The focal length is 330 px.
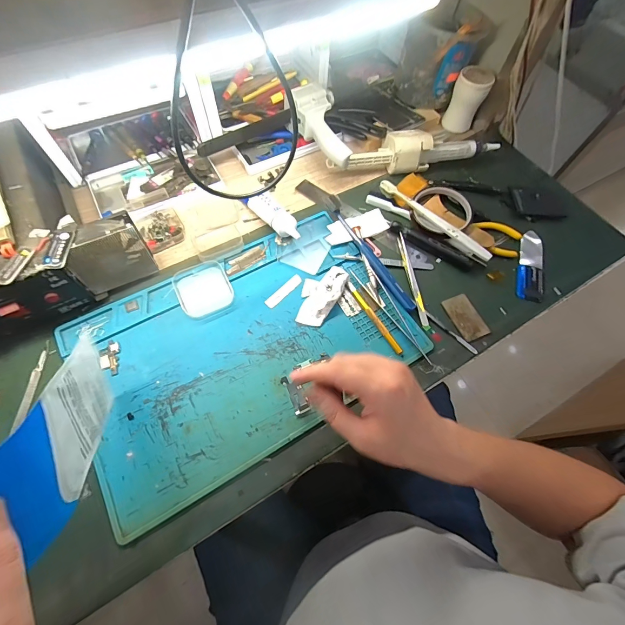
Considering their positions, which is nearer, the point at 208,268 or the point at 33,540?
the point at 33,540

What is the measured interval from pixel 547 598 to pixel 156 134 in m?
0.69

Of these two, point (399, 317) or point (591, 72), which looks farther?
point (591, 72)

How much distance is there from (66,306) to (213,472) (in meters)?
0.26

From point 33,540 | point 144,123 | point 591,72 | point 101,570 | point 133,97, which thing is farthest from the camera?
point 591,72

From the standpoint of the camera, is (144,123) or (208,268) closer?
(208,268)

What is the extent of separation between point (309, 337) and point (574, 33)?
1266mm

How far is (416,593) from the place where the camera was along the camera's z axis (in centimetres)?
26.5

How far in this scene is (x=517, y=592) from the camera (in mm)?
233

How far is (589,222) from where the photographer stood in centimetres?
50.9

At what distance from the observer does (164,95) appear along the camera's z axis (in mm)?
458

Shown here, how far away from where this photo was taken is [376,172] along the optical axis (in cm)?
52.3

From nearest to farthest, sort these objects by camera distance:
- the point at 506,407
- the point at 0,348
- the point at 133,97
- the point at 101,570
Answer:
the point at 101,570, the point at 0,348, the point at 133,97, the point at 506,407

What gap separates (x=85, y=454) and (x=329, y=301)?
0.918 feet

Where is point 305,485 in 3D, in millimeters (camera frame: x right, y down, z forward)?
(-12, 288, 540)

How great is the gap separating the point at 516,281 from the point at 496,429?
889 mm

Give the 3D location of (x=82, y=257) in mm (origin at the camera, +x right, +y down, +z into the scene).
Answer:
(-247, -60, 351)

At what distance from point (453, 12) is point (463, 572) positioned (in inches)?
29.58

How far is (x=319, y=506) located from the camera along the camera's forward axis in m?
0.53

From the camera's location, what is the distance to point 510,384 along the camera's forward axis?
1.33 meters

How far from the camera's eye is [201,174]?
50.5 cm

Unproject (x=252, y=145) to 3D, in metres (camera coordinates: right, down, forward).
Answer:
(-0.100, -0.275, 0.537)

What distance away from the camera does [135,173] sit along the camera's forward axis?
1.614 feet
